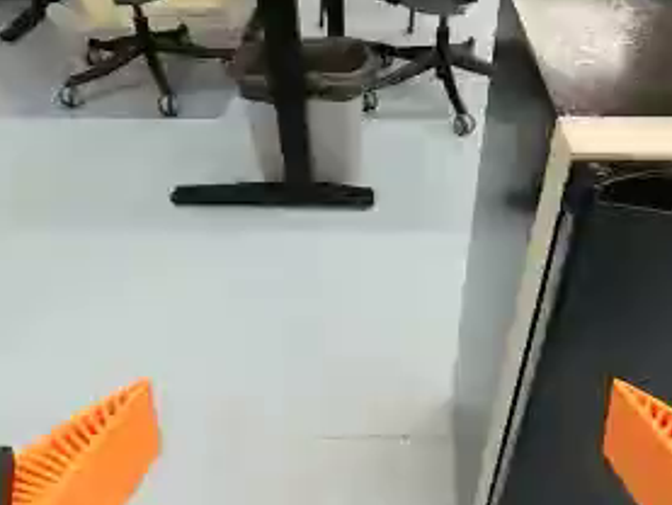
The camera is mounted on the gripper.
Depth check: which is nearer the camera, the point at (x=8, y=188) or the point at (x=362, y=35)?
The point at (x=8, y=188).
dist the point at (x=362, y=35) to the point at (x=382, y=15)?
0.9 ft.
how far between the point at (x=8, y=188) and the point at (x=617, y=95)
6.0 ft.
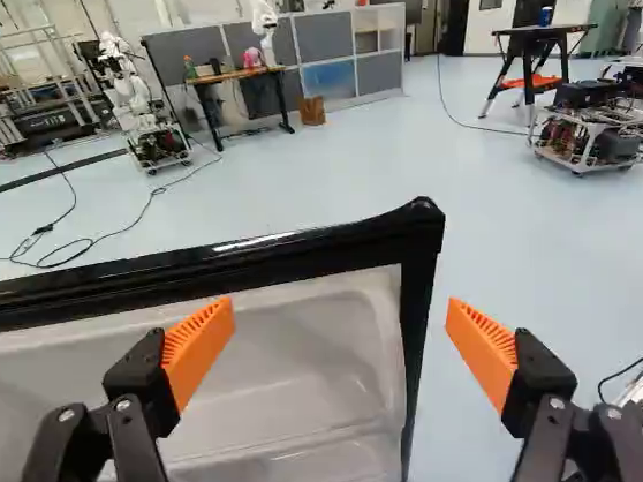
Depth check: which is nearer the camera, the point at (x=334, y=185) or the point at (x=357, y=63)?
The point at (x=334, y=185).
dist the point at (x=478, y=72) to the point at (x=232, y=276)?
22.5 ft.
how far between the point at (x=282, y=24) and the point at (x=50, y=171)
10.9 ft.
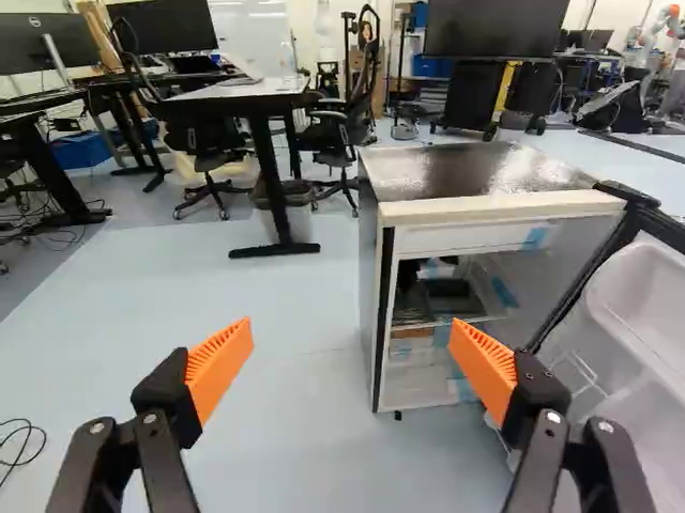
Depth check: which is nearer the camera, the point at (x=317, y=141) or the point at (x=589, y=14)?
The point at (x=317, y=141).
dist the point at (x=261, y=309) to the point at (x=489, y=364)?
4.2 ft.
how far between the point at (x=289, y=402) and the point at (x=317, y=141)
5.2 ft.
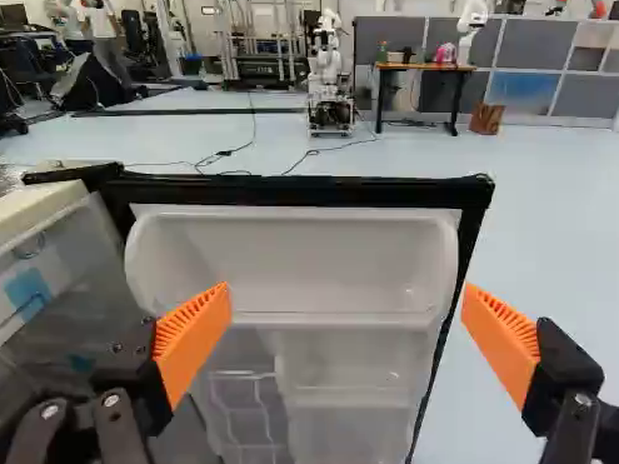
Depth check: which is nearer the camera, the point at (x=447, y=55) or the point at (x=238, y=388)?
The point at (x=238, y=388).
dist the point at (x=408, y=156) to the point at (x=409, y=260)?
8.4 ft.
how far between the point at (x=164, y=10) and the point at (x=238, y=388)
29.0 ft.
